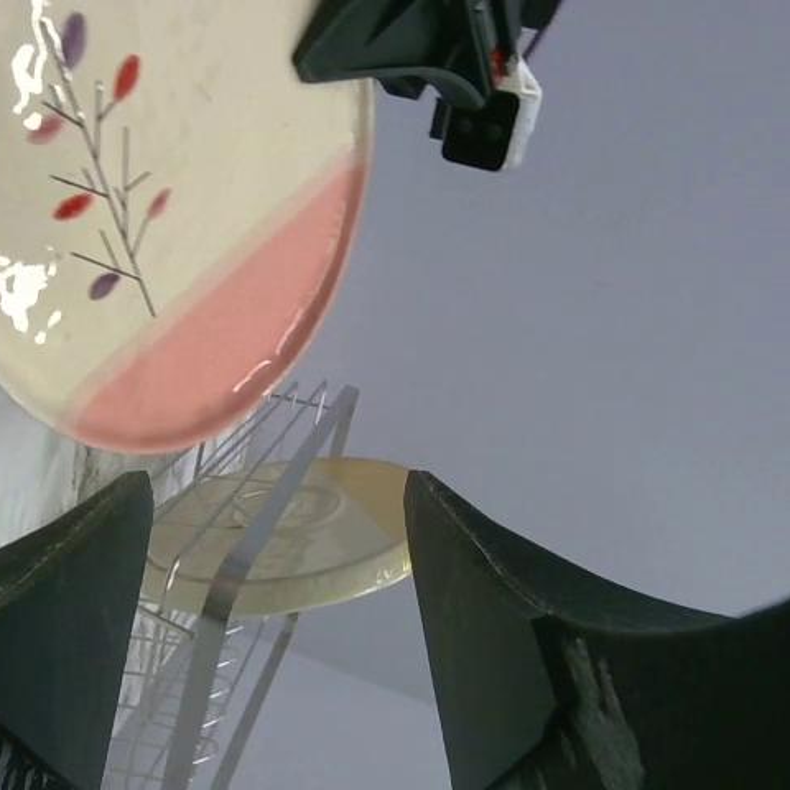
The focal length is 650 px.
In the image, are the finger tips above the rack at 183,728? yes
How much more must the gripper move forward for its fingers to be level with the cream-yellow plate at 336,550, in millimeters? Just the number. 82
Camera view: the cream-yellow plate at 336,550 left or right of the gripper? right
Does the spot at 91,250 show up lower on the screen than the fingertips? no
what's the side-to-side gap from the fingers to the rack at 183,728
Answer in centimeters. 5.0 to the left
